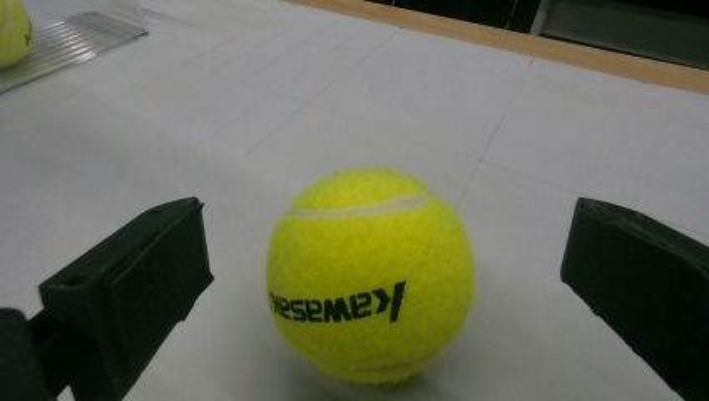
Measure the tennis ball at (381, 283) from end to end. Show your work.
True size: about 5.8 cm
Opposite edges: (286, 214), (454, 336)
Apparent size = sqrt((454 - 286)^2 + (336 - 214)^2) = 208 px
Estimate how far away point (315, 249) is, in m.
0.093
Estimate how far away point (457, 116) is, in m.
0.237
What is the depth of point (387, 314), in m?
0.089
